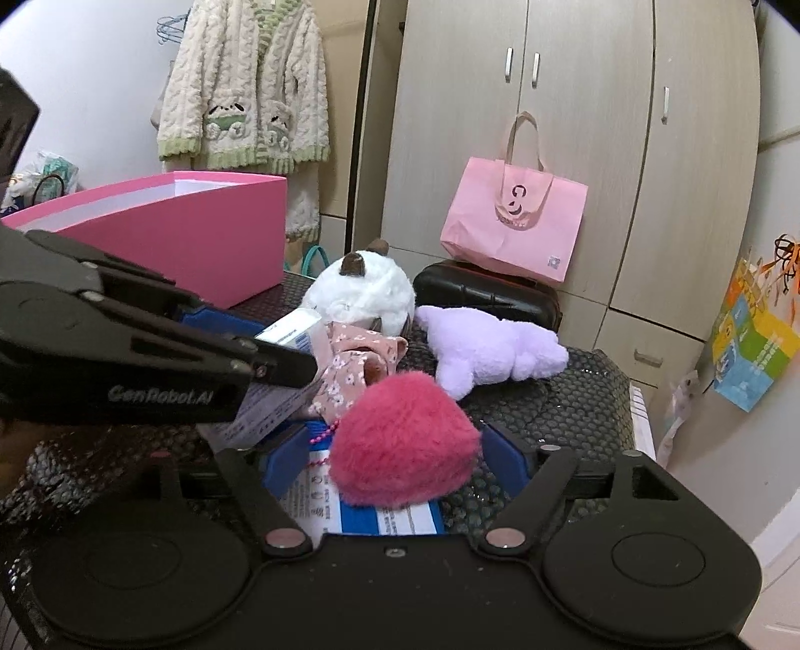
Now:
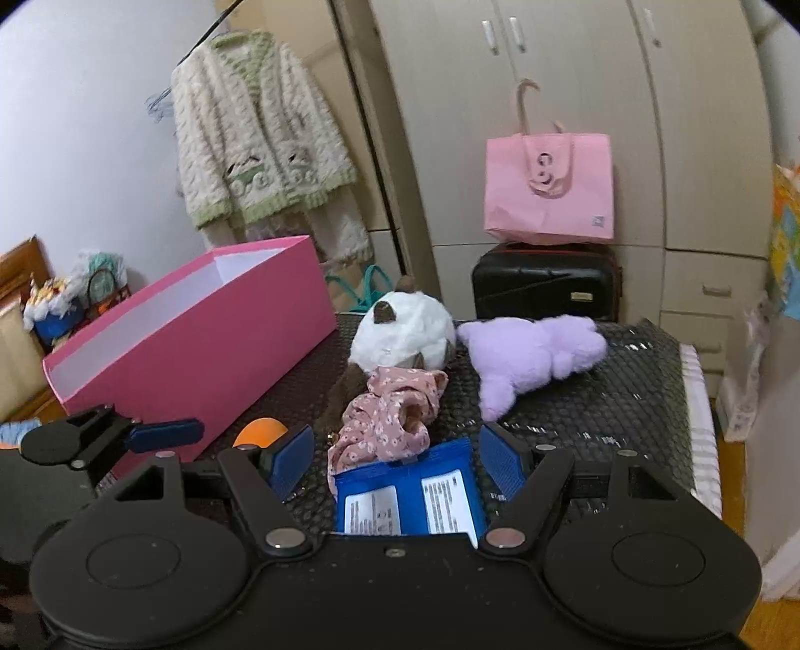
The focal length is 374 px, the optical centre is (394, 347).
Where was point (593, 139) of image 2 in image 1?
[572, 186]
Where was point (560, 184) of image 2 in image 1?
[527, 218]
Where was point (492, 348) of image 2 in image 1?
[457, 332]
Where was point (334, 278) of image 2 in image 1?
hidden
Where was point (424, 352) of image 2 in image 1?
[384, 318]
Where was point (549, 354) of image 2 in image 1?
[514, 352]
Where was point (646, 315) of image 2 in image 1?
hidden
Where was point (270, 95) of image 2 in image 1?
[277, 51]
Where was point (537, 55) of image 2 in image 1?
[545, 94]
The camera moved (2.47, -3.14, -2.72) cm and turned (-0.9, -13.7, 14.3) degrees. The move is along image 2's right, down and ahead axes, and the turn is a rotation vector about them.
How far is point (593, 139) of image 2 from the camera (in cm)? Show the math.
Same point in image 1: (572, 186)
Lens distortion: too large to triangulate
Depth by eye ~ 66.2 cm
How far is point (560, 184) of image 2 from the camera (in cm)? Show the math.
Same point in image 1: (527, 218)
Lens distortion: too large to triangulate
Depth by eye ~ 73.2 cm
